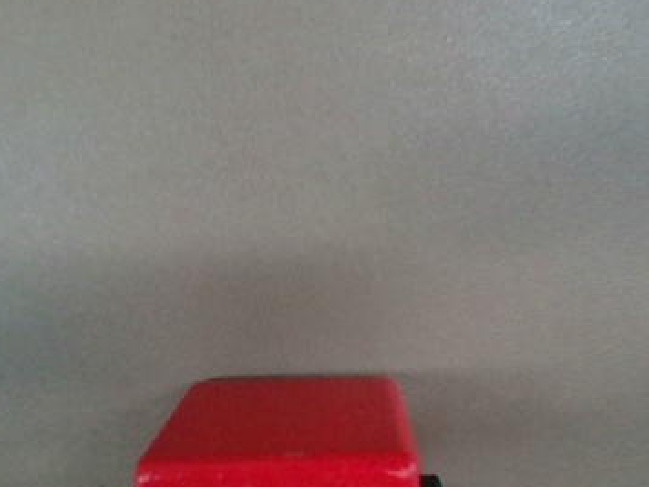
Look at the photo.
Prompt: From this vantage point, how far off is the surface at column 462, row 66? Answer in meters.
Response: Roughly 0.153 m.

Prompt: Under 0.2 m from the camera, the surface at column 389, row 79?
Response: Yes.

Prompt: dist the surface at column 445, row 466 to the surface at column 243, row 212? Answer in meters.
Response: Roughly 0.075 m.

